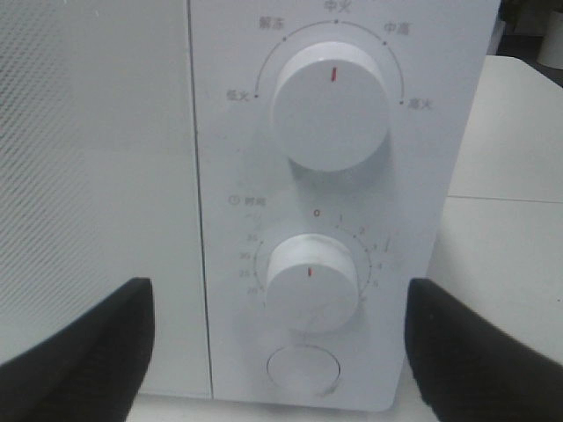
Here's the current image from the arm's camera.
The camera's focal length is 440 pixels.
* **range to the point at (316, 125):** 13.7cm
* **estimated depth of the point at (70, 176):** 17.5cm
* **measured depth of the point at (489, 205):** 45.5cm
